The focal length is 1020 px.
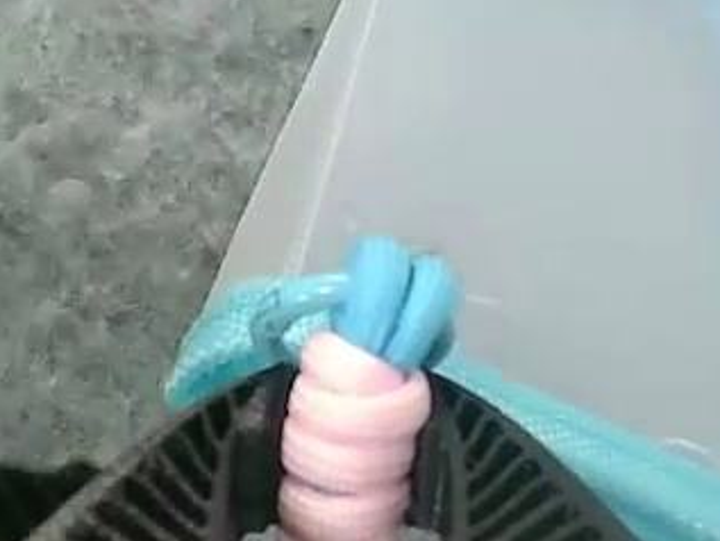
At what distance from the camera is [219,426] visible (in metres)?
0.126

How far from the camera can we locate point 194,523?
106 mm

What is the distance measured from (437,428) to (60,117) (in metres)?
0.179

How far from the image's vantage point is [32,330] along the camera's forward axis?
10.09 inches

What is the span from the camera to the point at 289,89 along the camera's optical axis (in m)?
0.281

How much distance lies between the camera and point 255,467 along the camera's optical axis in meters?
0.124

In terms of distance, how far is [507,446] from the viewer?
0.118 meters

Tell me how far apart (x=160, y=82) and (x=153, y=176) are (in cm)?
2.7

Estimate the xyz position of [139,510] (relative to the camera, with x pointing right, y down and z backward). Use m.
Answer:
(-0.022, 0.024, -0.106)

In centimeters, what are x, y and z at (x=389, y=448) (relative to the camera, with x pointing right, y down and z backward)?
(0.4, 2.2, -12.8)

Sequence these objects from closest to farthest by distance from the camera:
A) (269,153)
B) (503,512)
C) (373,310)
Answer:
1. (503,512)
2. (373,310)
3. (269,153)

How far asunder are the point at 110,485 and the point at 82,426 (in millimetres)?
152

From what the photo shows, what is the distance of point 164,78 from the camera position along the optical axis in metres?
0.277

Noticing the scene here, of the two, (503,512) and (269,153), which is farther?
(269,153)

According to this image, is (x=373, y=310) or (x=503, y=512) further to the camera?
(x=373, y=310)

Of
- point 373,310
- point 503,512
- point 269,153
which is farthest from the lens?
point 269,153

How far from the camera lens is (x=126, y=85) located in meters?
0.275

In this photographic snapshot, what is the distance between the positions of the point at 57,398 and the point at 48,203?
50 mm

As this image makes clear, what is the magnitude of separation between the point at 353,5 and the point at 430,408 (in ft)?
0.569

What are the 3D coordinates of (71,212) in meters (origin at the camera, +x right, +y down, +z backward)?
(-0.073, -0.015, -0.265)

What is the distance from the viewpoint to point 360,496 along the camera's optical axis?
12.8cm

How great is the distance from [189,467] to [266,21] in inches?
7.63
